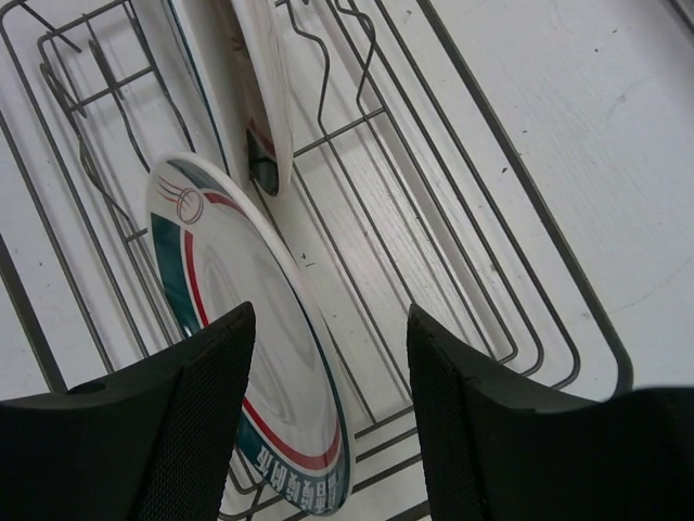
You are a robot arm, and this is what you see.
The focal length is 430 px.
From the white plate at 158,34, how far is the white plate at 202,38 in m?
0.237
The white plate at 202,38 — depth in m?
0.149
